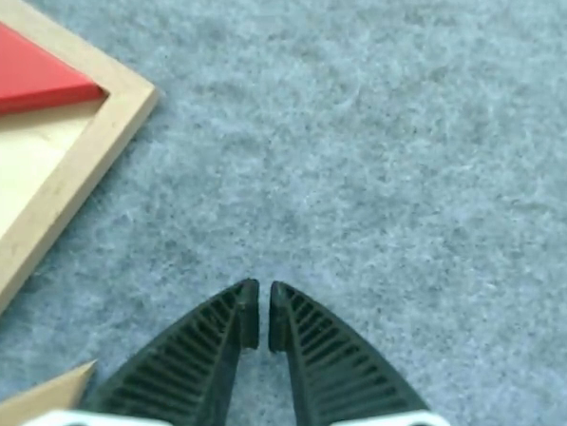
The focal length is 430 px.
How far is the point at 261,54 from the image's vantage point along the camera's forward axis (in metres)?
0.143

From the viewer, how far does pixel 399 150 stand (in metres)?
0.144

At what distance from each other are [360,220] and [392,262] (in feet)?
0.057

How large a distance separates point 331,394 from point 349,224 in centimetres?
6.4

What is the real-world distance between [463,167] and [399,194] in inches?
0.97

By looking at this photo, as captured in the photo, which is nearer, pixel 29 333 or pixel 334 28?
pixel 29 333

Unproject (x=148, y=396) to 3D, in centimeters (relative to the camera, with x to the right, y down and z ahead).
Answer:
(-2.6, 3.5, 8.2)

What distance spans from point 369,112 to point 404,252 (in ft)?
0.158

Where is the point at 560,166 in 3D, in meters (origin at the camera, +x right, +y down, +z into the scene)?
(0.096, -0.016, 0.149)

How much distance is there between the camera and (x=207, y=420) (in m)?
0.082

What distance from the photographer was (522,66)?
0.502ft

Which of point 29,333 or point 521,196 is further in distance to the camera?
point 521,196

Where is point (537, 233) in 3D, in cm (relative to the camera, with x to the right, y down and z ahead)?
(8.6, 0.7, 14.5)

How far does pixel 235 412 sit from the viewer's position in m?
0.126

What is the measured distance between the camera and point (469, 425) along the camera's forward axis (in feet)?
0.439

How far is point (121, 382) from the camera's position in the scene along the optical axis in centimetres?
8.5

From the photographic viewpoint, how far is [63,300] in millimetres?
126

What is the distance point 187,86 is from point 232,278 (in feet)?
0.208

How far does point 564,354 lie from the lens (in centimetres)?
14.0

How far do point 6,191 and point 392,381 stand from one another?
117 mm
